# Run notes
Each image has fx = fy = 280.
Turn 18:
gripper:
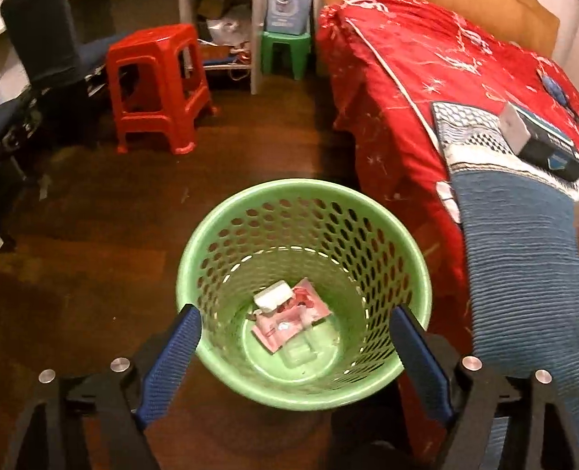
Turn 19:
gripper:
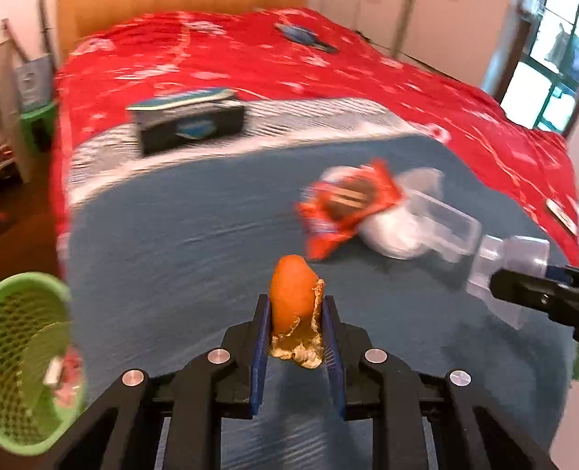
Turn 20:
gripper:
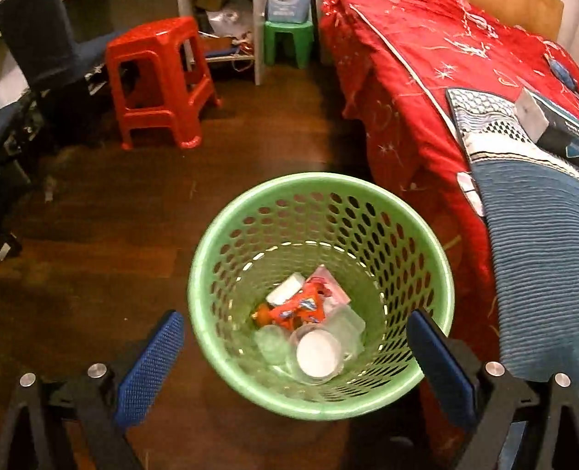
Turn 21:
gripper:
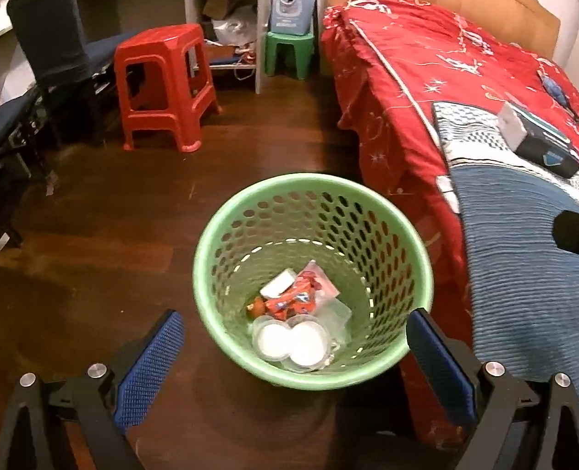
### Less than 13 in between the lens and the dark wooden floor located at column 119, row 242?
no

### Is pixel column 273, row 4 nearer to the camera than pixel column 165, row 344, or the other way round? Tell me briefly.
It's pixel column 165, row 344.

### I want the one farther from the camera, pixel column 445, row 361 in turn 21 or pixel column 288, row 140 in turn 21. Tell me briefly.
Pixel column 288, row 140 in turn 21 is more distant.

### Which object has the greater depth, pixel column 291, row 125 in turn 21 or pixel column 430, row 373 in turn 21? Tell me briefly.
Pixel column 291, row 125 in turn 21 lies farther out.

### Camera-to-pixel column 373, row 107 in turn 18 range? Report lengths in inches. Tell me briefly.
Somewhere near 19.4 in.

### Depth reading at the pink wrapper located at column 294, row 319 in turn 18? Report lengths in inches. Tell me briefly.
18.6 in, roughly.

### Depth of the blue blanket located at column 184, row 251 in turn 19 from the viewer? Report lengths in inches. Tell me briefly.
9.4 in, roughly.

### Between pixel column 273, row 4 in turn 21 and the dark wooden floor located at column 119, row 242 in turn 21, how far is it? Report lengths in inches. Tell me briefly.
Roughly 56.6 in.

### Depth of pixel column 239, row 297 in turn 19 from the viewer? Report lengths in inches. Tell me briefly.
Roughly 8.5 in from the viewpoint.

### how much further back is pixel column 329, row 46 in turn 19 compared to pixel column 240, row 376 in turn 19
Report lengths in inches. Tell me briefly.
Roughly 42.2 in farther from the camera.

